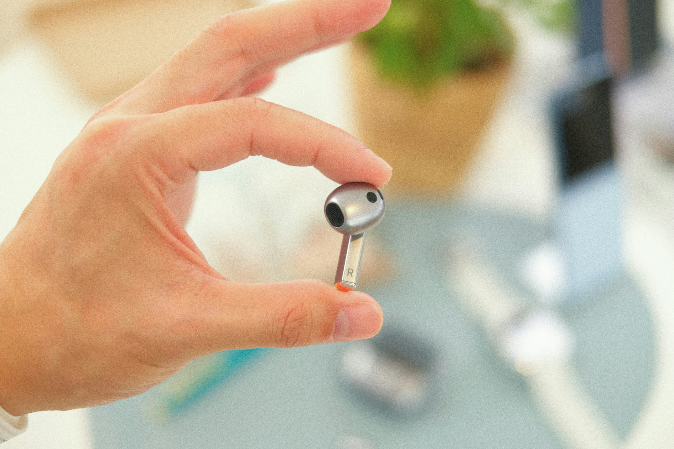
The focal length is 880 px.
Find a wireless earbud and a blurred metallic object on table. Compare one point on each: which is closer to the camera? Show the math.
Wireless earbud: at (354, 225), depth ≈ 27.5 cm
Blurred metallic object on table: at (391, 371), depth ≈ 39.1 cm
Comparison: 27.5 < 39.1
Closer to the camera: wireless earbud
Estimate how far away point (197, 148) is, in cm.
27.0
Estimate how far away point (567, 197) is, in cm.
42.0
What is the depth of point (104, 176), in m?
0.269
